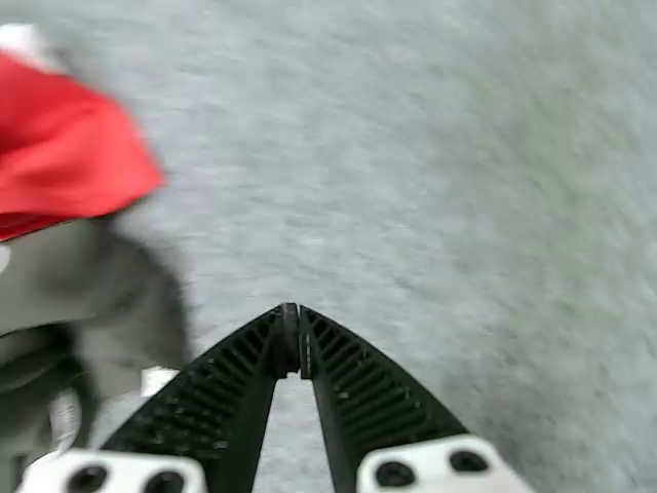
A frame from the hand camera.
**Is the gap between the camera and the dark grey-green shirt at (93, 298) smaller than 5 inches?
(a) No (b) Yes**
(a) No

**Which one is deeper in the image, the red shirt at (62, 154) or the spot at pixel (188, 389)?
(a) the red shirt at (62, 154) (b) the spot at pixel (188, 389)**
(a) the red shirt at (62, 154)

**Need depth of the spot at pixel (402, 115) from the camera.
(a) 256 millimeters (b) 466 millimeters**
(a) 256 millimeters

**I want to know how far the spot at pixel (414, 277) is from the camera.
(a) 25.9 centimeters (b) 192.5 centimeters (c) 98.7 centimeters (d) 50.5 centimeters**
(a) 25.9 centimeters

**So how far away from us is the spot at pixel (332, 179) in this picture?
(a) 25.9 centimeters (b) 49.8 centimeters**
(a) 25.9 centimeters

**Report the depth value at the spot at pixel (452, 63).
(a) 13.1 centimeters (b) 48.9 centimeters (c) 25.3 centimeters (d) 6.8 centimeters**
(c) 25.3 centimeters

